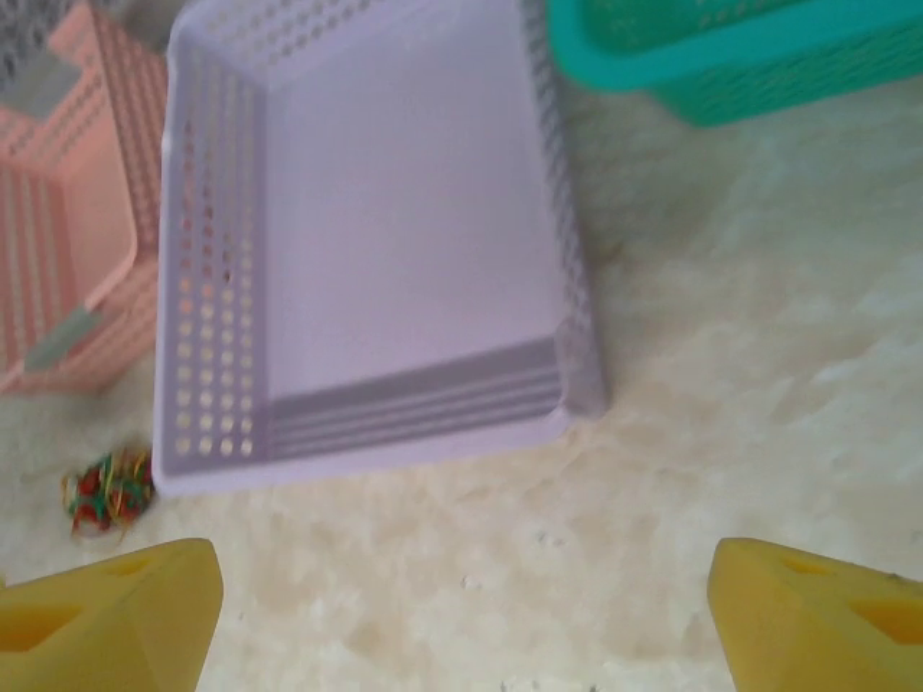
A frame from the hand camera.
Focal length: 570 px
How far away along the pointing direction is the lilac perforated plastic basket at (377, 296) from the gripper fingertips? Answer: about 282 mm
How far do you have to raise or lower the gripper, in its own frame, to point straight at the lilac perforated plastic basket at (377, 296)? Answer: 56 mm down
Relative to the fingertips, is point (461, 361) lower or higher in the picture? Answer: higher
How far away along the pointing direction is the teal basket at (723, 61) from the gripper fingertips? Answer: about 138 mm
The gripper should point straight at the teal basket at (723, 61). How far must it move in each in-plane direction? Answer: 86 mm right, 78 mm up
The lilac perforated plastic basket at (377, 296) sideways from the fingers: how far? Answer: 55 mm left
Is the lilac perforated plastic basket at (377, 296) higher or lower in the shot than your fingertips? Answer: higher
